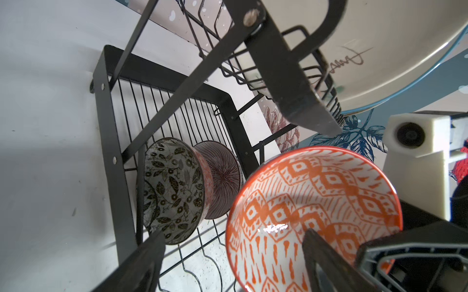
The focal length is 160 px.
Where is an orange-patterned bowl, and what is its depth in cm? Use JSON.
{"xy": [319, 187], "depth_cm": 14.6}
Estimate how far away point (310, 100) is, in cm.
7.7
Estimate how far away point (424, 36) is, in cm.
11.5
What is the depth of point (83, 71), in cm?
25.4
